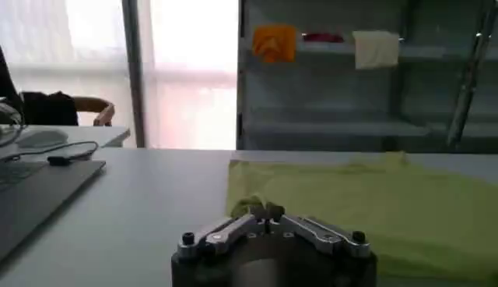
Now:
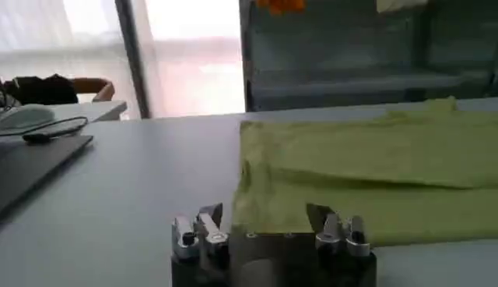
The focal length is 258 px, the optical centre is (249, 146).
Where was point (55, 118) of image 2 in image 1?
[68, 141]
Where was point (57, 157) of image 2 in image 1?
[77, 179]
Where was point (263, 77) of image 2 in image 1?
[254, 113]
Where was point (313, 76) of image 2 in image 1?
[300, 115]
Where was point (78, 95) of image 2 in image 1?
[79, 113]
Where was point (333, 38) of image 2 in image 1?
[320, 83]
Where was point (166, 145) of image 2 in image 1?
[167, 175]
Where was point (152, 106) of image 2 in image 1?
[149, 131]
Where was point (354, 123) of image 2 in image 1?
[323, 168]
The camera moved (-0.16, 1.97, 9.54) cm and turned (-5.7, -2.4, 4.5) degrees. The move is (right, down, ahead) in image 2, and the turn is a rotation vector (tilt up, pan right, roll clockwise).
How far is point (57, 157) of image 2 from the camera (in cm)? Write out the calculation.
In image 1: (77, 179)
Lens distortion: small
Without the rotation = (77, 179) rotated by (5.7, 2.4, -4.5) degrees = (96, 165)
Disparity in x = 96 - 57 = 39 px
Pixels from centre = 96 - 249 = -153 px
Depth = (focal length * move right - pixels from centre * move ahead) / disparity = (258 * (-0.16) - (-153) * 9.54) / 39 = (-41.28 - (-1459.62)) / 39 = 1418.34 / 39 = 36.4 cm
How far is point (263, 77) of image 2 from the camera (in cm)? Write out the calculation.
In image 1: (254, 113)
Lens distortion: small
Without the rotation = (254, 113) rotated by (5.7, 2.4, -4.5) degrees = (261, 86)
Disparity in y = 86 - 77 = 9 px, too small to triangulate
Depth by eye: about 127.1 cm
